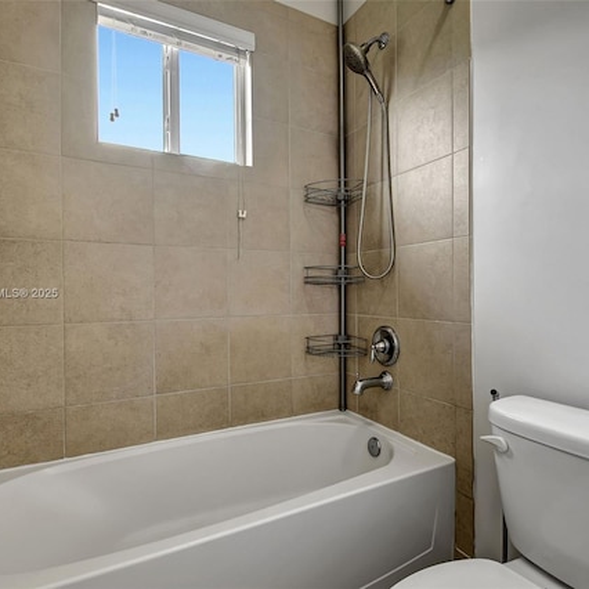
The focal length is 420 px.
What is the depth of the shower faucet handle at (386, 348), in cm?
189.6
